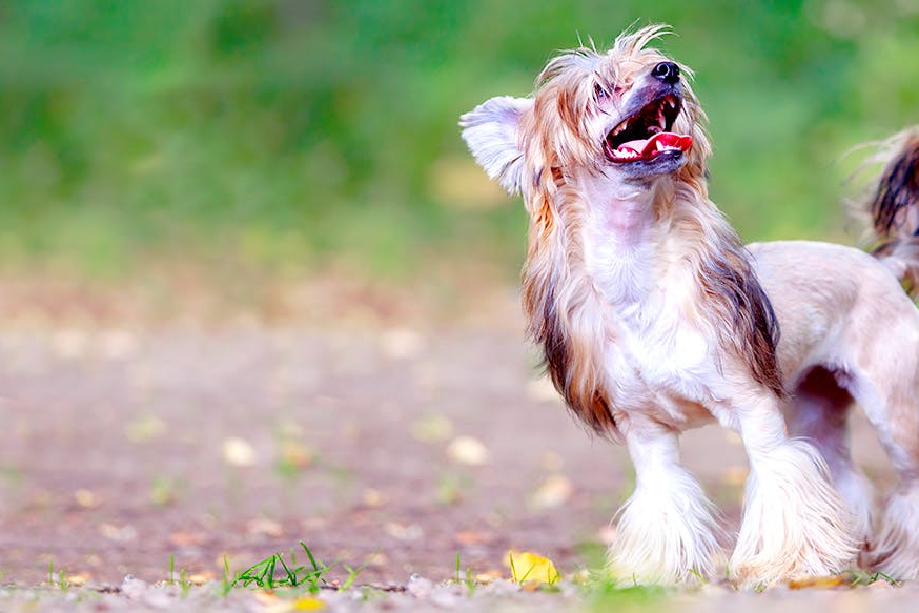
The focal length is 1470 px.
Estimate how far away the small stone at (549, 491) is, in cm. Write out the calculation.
Edges: (534, 492), (573, 492)
Physical size ≈ 19.0 cm
Size in pixels = 573 - 534 = 39 px
Depth = focal length · physical size / size in pixels = 1470 · 19.0 / 39 = 716.2 cm
